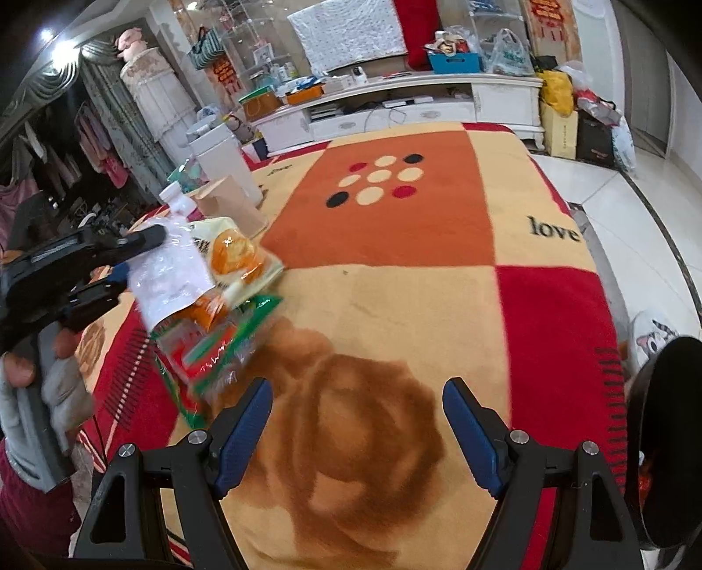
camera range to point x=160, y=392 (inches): 9
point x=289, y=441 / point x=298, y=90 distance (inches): 76
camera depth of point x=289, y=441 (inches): 6
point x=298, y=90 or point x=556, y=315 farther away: point x=298, y=90
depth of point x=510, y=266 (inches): 7
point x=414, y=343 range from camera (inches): 7
